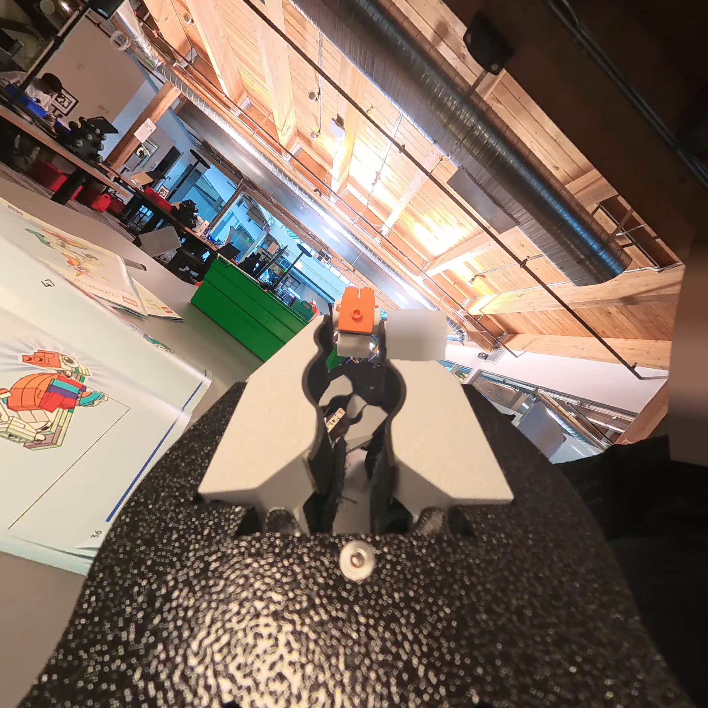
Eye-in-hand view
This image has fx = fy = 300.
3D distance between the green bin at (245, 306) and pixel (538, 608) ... 547 mm
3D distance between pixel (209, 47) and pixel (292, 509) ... 6600 mm
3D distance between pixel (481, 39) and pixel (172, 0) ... 5786 mm
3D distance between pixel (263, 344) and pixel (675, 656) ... 530 mm
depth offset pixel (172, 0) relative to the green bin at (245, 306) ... 4032 mm
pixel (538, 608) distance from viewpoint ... 45 mm
